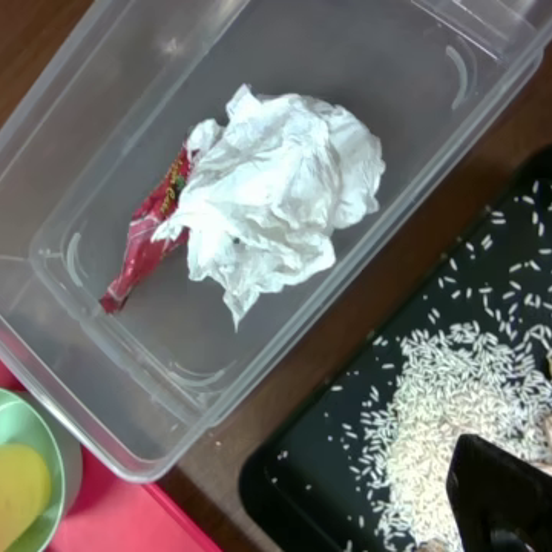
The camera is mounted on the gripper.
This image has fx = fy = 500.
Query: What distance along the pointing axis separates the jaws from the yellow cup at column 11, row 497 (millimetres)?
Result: 142 millimetres
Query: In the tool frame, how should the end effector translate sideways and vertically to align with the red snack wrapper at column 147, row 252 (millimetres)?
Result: 42 millimetres to the left, 52 millimetres down
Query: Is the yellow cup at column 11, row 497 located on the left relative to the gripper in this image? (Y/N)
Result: Y
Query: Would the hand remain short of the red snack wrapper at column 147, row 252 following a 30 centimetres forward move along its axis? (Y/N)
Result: N
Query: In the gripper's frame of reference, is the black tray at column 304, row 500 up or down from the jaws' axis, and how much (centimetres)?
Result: 18.9 centimetres down
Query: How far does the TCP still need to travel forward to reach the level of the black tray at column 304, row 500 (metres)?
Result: 0.154 metres
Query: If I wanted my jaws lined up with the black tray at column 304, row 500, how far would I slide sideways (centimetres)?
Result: 5.9 centimetres to the right
